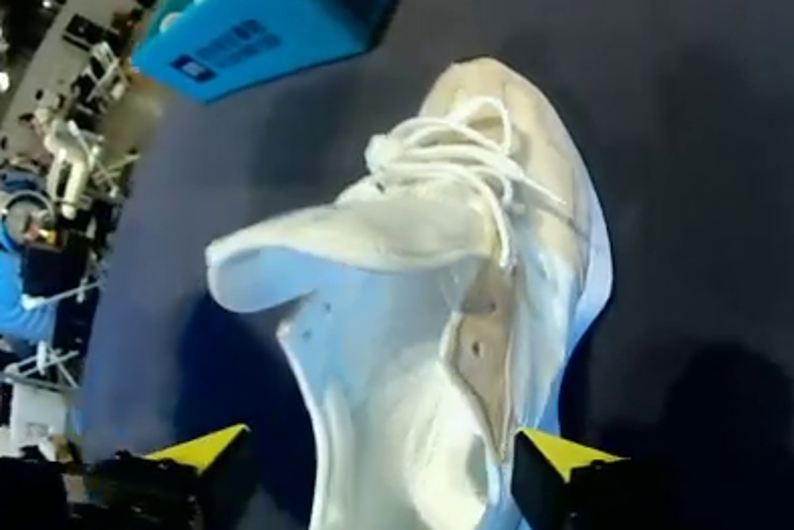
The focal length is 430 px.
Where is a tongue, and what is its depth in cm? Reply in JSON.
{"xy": [287, 240], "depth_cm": 10.1}
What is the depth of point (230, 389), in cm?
36.4
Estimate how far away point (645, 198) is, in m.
0.195
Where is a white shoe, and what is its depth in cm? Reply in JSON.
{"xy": [470, 234], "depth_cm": 12.7}
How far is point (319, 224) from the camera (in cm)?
10.1
